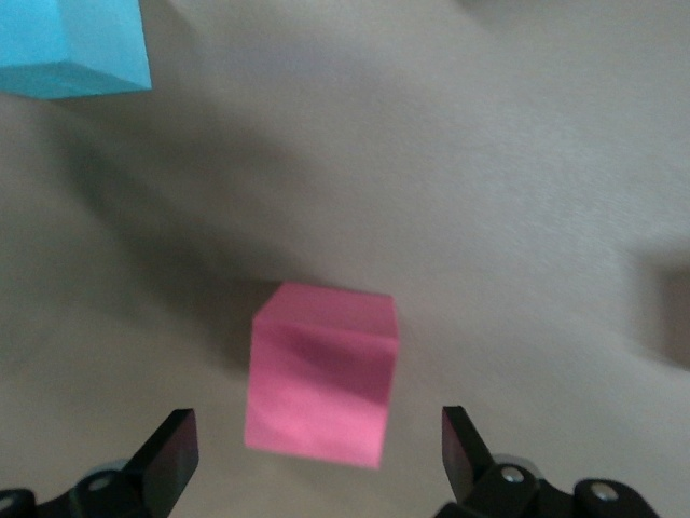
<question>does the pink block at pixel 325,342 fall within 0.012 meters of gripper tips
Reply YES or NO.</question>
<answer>NO</answer>
